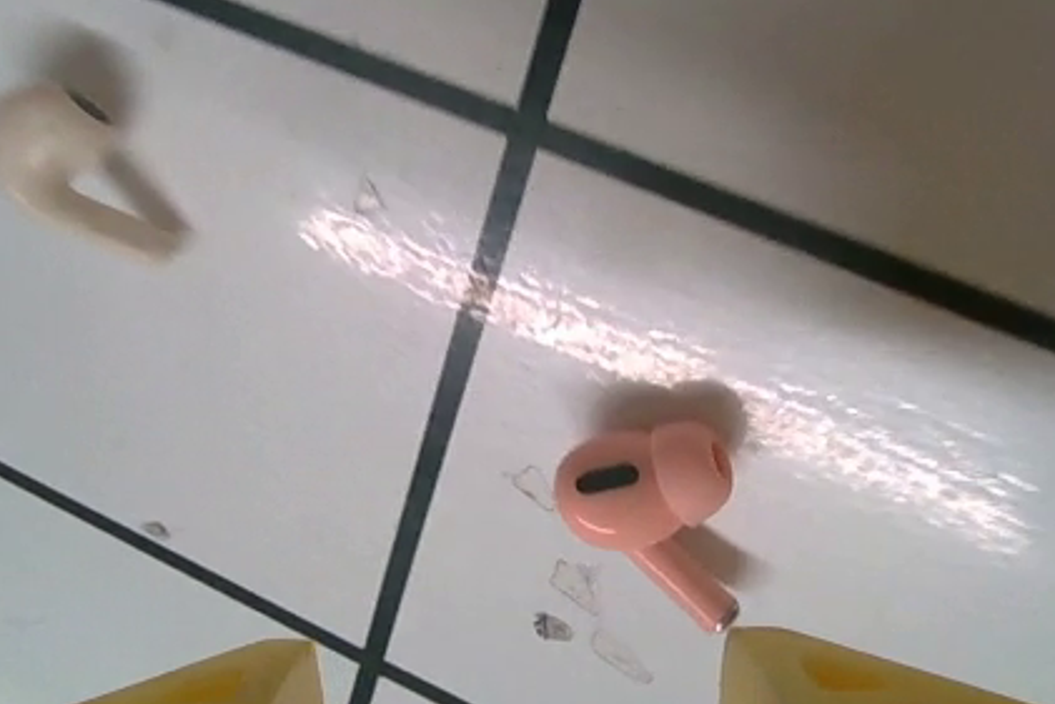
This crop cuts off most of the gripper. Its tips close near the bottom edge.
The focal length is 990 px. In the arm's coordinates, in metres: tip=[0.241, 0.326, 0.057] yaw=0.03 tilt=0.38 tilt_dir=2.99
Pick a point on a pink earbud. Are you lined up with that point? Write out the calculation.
Pink earbud: pixel (642, 492)
Spot straight below the gripper: (615, 495)
Gap right in the image ≈ 0.004 m
Gap up in the image ≈ 0.001 m
Image right, in the arm's axes = (cos(yaw), sin(yaw)) = (cos(0.03), sin(0.03)) = (1.000, 0.030)
Image up, in the arm's axes = (-sin(yaw), cos(yaw)) = (-0.030, 1.000)
Move = gap right × image right + gap up × image up = 0.004 × (1.000, 0.030) + 0.001 × (-0.030, 1.000) = (0.004, 0.001) m
Goal = tip + move = (0.241, 0.326) + (0.004, 0.001) = (0.245, 0.327) m
Length of the move = √(0.004² + 0.001²) = 0.004 m
Lined up (within 0.02 m)? 0.004 < 0.02, so yes
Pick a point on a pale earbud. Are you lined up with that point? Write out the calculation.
Pale earbud: pixel (71, 161)
Spot straight below the gripper: (615, 495)
Gap right in the image ≈ -0.079 m
Gap up in the image ≈ 0.037 m
Image right, in the arm's axes = (cos(yaw), sin(yaw)) = (cos(0.03), sin(0.03)) = (1.000, 0.030)
Image up, in the arm's axes = (-sin(yaw), cos(yaw)) = (-0.030, 1.000)
Move = gap right × image right + gap up × image up = -0.079 × (1.000, 0.030) + 0.037 × (-0.030, 1.000) = (-0.080, 0.035) m
Goal = tip + move = (0.241, 0.326) + (-0.080, 0.035) = (0.161, 0.361) m
Length of the move = √((-0.080)² + 0.035²) = 0.087 m
Lined up (within 0.02 m)? 0.087 ≥ 0.02, so no
